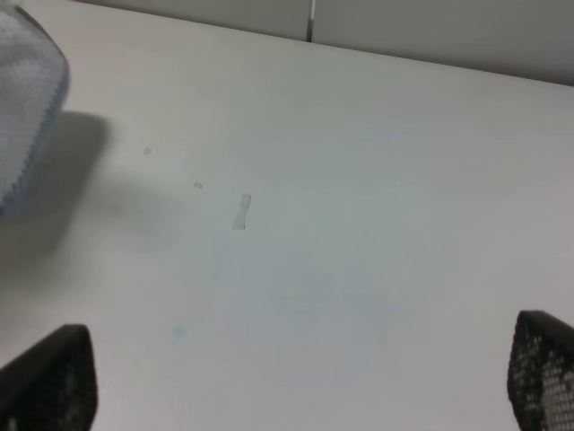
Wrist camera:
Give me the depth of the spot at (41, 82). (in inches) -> Roughly 16.1 inches.
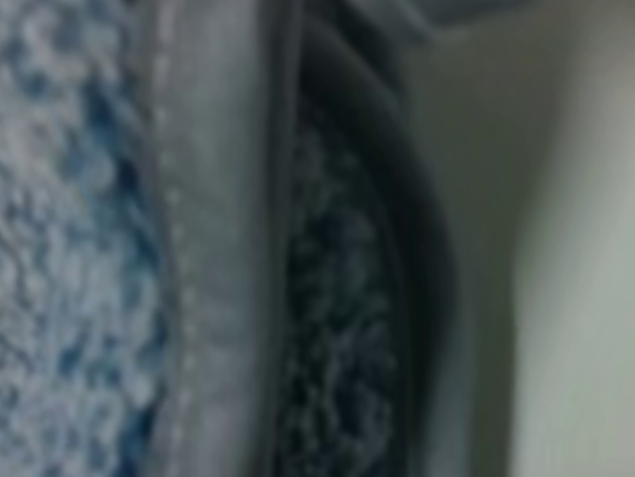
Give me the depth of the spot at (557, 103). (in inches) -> Roughly 3.8 inches.
